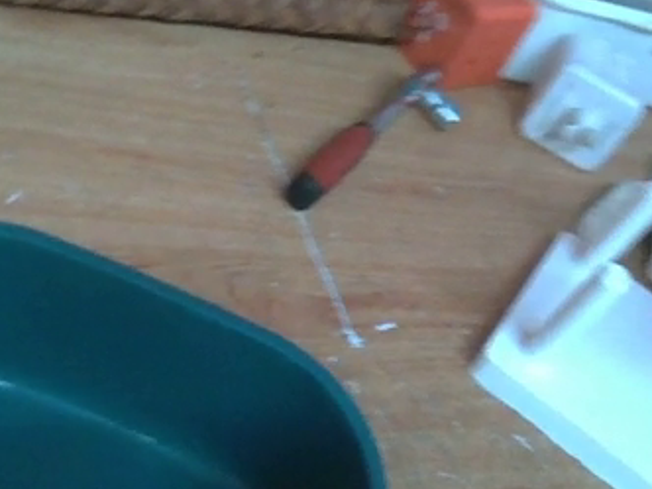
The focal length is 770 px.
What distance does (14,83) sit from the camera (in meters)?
0.353

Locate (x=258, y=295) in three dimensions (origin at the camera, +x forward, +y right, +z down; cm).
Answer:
(32.4, -2.9, 2.2)

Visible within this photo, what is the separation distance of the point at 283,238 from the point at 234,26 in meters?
0.160

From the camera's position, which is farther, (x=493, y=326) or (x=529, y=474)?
(x=493, y=326)

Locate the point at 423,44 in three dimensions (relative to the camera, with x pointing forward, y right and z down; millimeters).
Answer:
(481, 60, -123)

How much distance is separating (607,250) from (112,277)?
255 millimetres

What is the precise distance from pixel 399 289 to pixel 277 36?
187mm

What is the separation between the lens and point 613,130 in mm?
466

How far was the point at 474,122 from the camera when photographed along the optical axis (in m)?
0.480

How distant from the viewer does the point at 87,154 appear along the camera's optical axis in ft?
1.122

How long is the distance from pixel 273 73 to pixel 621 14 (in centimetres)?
23.2

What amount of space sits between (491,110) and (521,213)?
0.300ft

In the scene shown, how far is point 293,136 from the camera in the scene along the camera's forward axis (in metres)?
0.404

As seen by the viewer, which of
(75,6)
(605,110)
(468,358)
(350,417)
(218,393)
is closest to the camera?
(350,417)

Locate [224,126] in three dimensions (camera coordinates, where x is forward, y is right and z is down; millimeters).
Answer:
(388, -51, -58)

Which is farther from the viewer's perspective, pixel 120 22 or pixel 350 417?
pixel 120 22

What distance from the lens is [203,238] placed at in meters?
0.334

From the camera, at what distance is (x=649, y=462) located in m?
0.321

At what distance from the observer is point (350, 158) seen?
14.98 inches

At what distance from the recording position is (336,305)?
336mm

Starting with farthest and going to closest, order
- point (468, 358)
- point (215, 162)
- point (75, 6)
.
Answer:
point (75, 6)
point (215, 162)
point (468, 358)

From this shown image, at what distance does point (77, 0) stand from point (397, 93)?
0.175 m

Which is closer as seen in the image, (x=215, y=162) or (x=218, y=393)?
(x=218, y=393)
